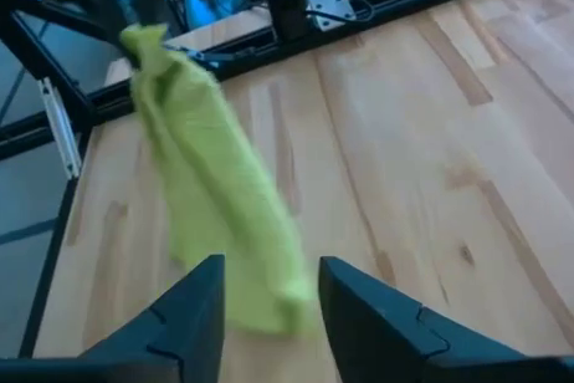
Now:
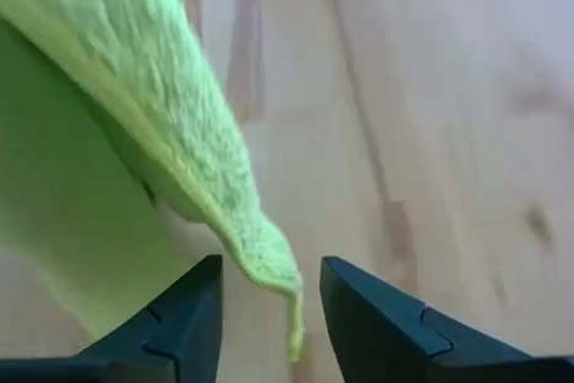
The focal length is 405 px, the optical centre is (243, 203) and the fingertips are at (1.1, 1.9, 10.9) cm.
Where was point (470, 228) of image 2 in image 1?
[426, 261]
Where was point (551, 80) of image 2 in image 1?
[472, 165]
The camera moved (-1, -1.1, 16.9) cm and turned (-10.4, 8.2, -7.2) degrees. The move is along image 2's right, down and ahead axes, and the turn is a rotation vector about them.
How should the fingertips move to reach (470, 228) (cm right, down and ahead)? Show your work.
Match in image 1: (426, 261)
Lens distortion: small
Corrected for the turn = (426, 261) rotated by (10.4, -8.2, 7.2) degrees = (355, 204)
Shift in x = 355 − 470 = -115 px
Pixels from centre = 355 − 243 = 112 px
Depth = (focal length × move right − pixels from centre × move ahead) / shift = (405 × (-1) − 112 × 16.9) / (-115) = (-405 − 1892.8) / (-115) = -2297.8 / (-115) = 20.0 cm
Right of the camera = (x − centre x) × depth / focal length = (470 − 243) × 20.0 / 405 = 11.2 cm
Down from the camera = (y − centre y) × depth / focal length = (228 − 203) × 20.0 / 405 = 1.2 cm
From the fingertips = (right, down, depth) − fingertips = (11.2, 1.2, 20.0) − (1.1, 1.9, 10.9) = (10.1, -0.7, 9.1) cm
Between the fingers? no
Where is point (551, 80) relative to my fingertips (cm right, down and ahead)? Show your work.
Match in image 1: (472, 165)
Lens distortion: small
Corrected for the turn = (472, 165) rotated by (10.4, -8.2, 7.2) degrees = (413, 119)
Shift in x = 413 − 551 = -138 px
Pixels from centre = 413 − 243 = 170 px
Depth = (focal length × move right − pixels from centre × move ahead) / shift = (405 × (-1) − 170 × 16.9) / (-138) = (-405 − 2873) / (-138) = -3278 / (-138) = 23.8 cm
Right of the camera ≈ 18.4 cm
Down from the camera ≈ -7.4 cm
From the fingertips = (right, down, depth) − fingertips = (18.4, -7.4, 23.8) − (1.1, 1.9, 10.9) = (17.3, -9.3, 12.9) cm
Between the fingers? no
